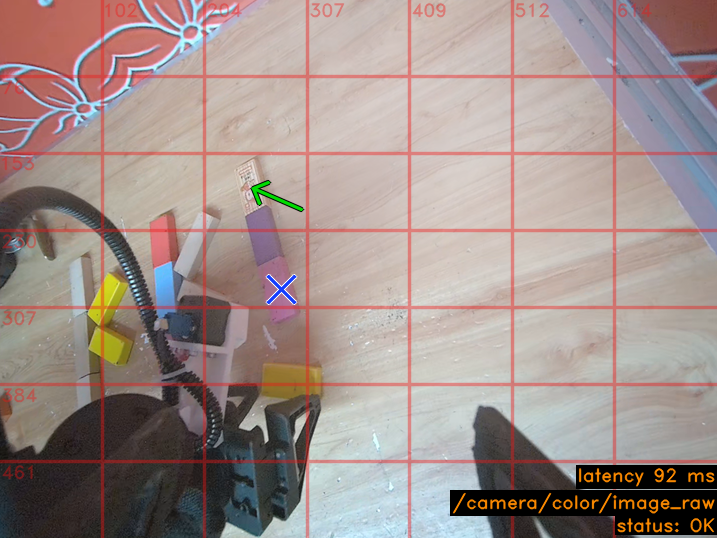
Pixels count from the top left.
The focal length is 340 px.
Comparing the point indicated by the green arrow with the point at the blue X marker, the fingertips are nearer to the point at the blue X marker.
